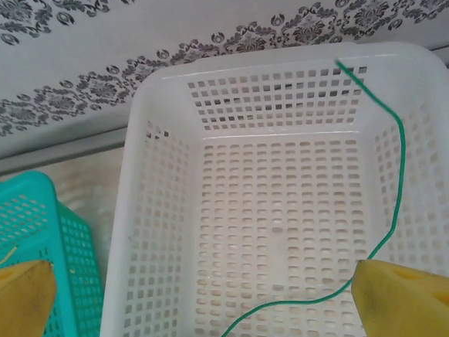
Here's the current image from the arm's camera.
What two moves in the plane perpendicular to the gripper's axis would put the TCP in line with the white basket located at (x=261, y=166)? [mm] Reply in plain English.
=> To line the gripper up with the white basket located at (x=261, y=166) in its own frame, it should move 67 millimetres right and 83 millimetres down.
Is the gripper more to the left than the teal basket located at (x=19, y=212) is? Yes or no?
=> No.
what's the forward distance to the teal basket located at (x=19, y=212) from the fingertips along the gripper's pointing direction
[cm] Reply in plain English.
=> The along-axis distance from the fingertips to the teal basket located at (x=19, y=212) works out to 21.8 centimetres.
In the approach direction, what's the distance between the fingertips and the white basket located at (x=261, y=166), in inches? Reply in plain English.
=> Projected onto the approach axis, the distance from the fingertips to the white basket located at (x=261, y=166) comes to 9.3 inches.
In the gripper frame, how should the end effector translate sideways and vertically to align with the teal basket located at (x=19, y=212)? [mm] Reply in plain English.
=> The in-plane displacement from the gripper axis to the teal basket located at (x=19, y=212) amounts to 210 millimetres left and 133 millimetres down.
